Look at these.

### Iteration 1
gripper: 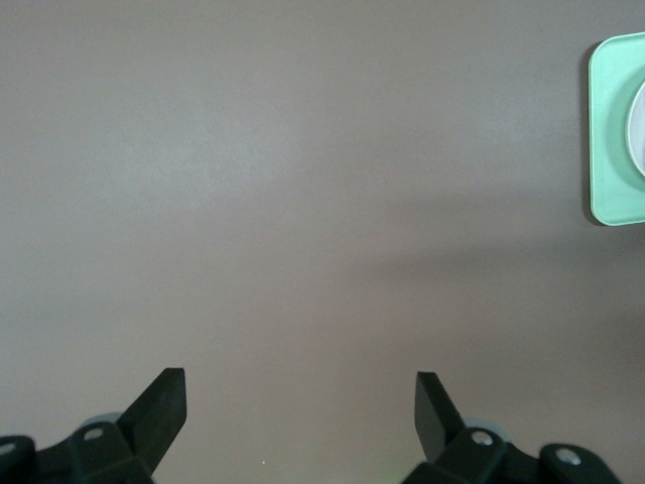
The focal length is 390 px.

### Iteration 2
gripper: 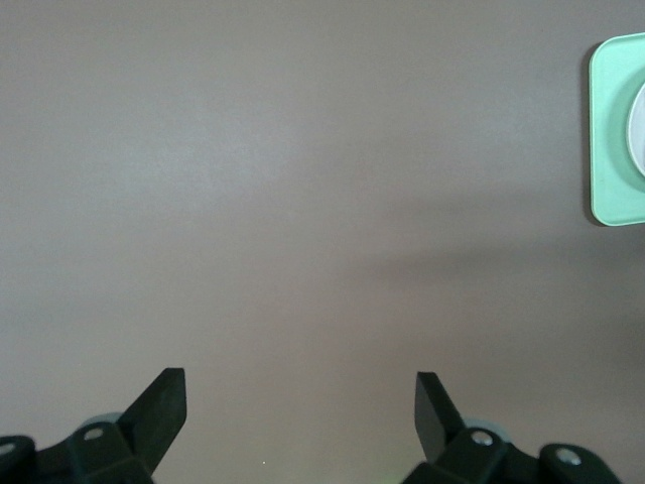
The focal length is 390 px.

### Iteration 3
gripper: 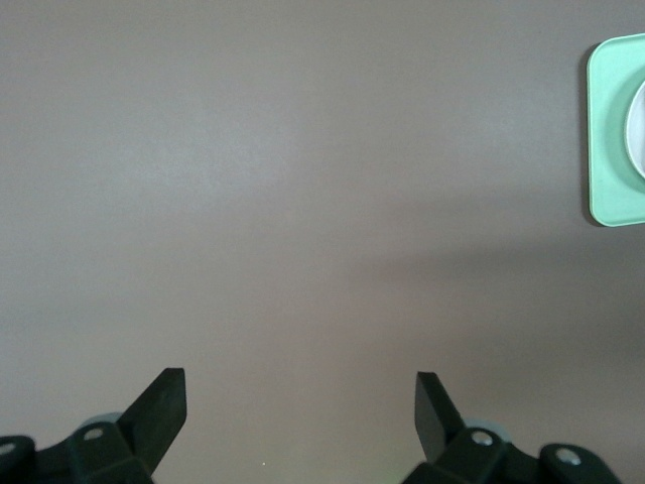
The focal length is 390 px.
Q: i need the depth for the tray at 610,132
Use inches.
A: Approximately 22.1 in
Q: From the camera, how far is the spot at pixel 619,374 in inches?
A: Approximately 24.5 in
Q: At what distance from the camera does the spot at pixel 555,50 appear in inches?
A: Approximately 21.6 in
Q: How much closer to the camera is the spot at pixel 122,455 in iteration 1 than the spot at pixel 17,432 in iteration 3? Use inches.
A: 21.4 in
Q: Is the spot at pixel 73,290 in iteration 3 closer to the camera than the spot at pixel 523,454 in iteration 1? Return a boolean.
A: False
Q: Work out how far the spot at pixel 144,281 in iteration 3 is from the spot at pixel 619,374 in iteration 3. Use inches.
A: Approximately 30.2 in
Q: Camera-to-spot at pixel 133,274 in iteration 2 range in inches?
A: Approximately 23.6 in
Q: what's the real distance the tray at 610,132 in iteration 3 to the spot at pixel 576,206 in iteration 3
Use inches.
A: Approximately 4.4 in
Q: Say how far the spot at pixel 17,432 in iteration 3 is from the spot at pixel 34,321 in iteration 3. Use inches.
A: Approximately 7.8 in
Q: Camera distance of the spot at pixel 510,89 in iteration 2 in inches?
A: Approximately 21.8 in
